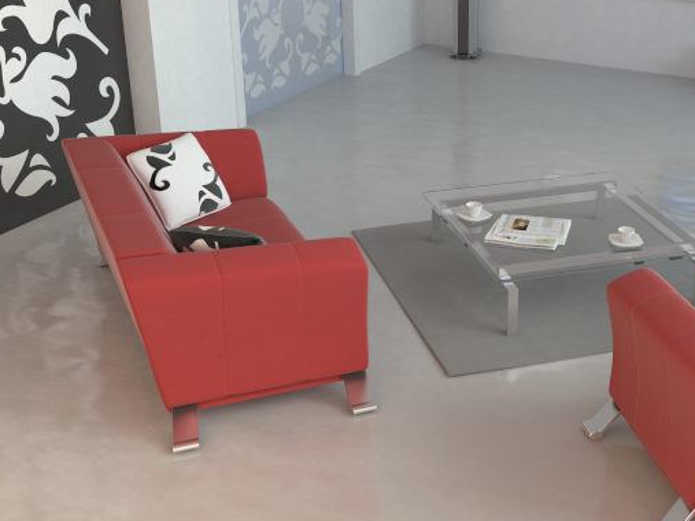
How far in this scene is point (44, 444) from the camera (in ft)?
15.6

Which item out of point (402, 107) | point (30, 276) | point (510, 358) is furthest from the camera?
point (402, 107)

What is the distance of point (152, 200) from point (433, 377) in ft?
5.17

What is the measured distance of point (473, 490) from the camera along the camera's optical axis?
4347 mm

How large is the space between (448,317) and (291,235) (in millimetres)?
815

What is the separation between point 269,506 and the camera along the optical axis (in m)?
4.32

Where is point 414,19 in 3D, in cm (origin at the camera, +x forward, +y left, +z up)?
(1024, -57, 202)

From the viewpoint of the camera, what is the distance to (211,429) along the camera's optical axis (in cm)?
481

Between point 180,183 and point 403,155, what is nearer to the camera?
point 180,183

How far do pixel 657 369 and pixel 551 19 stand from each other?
6179 millimetres

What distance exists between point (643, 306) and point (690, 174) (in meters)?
3.38

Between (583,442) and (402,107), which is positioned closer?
(583,442)

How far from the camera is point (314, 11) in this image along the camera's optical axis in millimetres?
9095

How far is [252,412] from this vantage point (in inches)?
194

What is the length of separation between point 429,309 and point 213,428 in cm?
134

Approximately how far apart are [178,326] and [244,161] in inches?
64.8

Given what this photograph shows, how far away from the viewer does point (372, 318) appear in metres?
5.65

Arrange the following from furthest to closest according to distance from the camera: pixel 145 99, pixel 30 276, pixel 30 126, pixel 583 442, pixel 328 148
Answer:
pixel 328 148, pixel 145 99, pixel 30 126, pixel 30 276, pixel 583 442

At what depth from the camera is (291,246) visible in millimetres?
4694

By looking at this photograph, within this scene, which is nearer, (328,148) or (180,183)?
(180,183)

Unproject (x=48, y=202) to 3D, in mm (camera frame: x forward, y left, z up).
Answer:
(6991, 1653, 322)

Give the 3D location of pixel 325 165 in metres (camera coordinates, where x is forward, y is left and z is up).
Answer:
(7.64, 0.13, 0.59)

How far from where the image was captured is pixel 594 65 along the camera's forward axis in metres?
9.72
